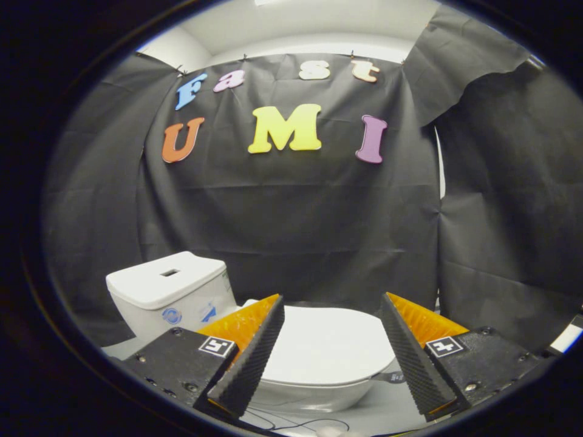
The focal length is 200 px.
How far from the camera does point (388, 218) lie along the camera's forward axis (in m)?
0.95

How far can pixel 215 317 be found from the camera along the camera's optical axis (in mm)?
461

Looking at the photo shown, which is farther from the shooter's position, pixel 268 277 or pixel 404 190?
pixel 268 277

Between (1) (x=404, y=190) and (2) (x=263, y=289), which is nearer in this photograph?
(1) (x=404, y=190)

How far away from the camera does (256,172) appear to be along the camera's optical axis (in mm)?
1021

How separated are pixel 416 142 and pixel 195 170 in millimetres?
1266

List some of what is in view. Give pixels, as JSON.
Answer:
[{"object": "thin dark cable", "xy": [300, 423]}, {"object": "bowl", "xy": [312, 397]}, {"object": "white tank", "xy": [169, 291]}]

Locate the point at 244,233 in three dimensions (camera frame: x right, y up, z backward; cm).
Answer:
(-27.1, -9.8, -109.1)

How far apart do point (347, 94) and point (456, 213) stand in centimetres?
93.4

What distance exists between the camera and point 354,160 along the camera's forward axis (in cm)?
94.0

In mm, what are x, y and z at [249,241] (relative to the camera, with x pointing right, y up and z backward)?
(-245, -149, -1094)

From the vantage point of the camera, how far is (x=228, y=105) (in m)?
0.97

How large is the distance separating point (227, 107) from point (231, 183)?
56.9 centimetres

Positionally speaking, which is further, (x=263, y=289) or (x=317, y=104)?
(x=263, y=289)

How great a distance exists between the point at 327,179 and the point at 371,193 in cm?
24.6

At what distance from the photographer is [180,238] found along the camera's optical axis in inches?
45.67

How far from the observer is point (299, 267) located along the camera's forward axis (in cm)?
108.4

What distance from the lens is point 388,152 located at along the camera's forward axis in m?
0.90
